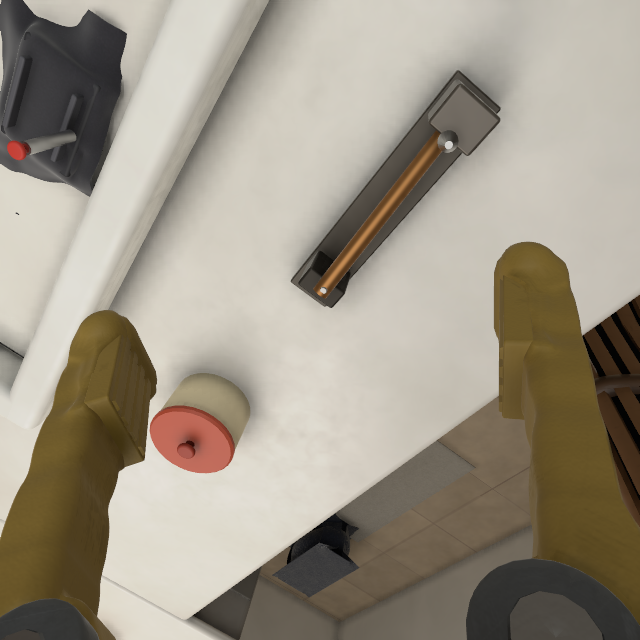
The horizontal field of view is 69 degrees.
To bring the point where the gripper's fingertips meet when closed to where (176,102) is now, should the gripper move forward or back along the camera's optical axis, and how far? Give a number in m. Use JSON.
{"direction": "forward", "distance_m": 0.258}

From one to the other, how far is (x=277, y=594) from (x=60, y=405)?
274.4 cm

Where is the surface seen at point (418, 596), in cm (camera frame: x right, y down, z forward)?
(45.9, 129.0, 216.5)

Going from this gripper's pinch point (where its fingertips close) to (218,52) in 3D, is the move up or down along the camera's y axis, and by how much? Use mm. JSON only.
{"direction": "up", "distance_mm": 215}

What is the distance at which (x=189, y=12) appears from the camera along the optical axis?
14.07 inches

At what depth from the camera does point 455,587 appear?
201.1 centimetres

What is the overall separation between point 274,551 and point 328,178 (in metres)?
0.67

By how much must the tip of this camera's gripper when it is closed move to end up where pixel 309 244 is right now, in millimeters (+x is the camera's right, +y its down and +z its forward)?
(-9, -83, 377)

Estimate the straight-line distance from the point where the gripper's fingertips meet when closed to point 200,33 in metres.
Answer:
0.33

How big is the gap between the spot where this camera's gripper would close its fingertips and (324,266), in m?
0.34

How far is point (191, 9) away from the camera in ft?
1.17

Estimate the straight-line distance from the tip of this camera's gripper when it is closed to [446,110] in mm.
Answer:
294

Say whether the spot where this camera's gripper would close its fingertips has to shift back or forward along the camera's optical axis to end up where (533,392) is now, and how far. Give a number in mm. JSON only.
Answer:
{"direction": "back", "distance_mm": 51}

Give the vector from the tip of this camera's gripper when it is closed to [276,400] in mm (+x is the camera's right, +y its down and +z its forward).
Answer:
(-58, 112, 506)

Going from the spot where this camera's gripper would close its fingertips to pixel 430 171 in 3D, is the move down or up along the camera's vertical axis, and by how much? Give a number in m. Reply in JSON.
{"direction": "up", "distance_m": 0.137}

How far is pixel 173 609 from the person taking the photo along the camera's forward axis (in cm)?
101.6

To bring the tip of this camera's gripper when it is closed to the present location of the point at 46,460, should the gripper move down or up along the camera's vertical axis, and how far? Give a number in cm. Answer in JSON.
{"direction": "down", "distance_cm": 2.8}

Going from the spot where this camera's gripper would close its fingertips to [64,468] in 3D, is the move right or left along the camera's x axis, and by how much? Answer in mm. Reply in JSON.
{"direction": "left", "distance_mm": 47}

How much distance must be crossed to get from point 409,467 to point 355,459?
1.26 m

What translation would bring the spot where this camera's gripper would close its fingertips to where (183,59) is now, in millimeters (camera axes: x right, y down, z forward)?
(-108, -210, 240)
